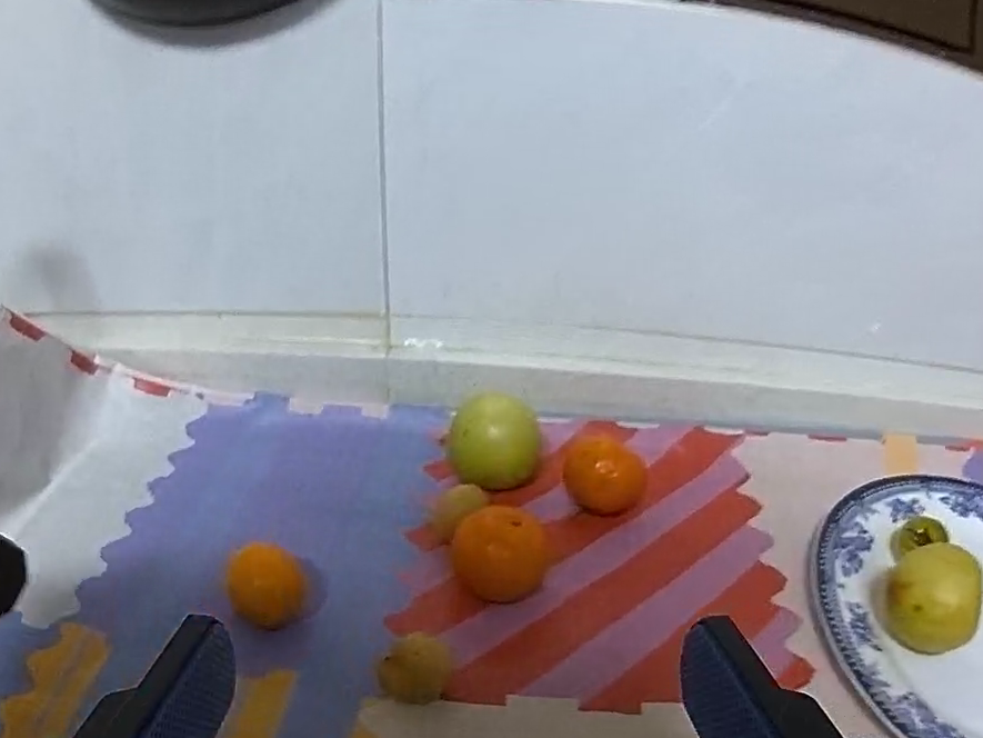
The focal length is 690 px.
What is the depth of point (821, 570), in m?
0.277
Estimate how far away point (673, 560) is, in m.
0.305
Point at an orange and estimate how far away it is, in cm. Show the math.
Pixel: (500, 541)
Edges: (450, 554), (548, 554)
Apparent span = 548 − 450 = 98 px
Real span ≈ 4.0 cm
Distance from the camera = focal length × real span ÷ apparent span = 690 × 4.0 ÷ 98 = 28.2 cm
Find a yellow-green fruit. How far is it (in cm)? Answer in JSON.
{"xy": [938, 581], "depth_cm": 22.9}
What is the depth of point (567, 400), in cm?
38.6
